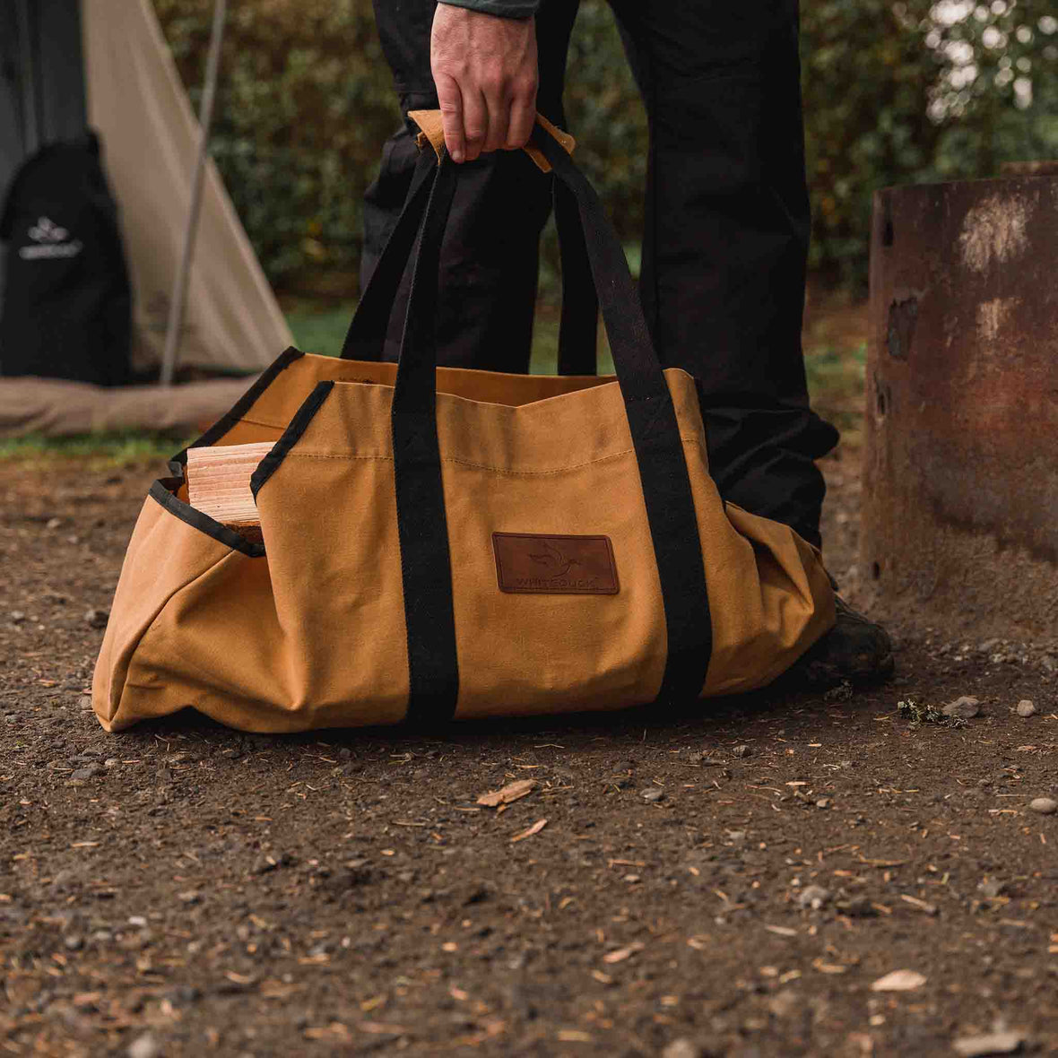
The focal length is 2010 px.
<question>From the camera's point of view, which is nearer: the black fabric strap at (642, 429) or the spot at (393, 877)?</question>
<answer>The spot at (393, 877)</answer>
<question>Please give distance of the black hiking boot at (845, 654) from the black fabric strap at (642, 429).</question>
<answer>0.27m</answer>
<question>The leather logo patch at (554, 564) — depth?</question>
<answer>1.58m</answer>
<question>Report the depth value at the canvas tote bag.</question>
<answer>1.57m</answer>
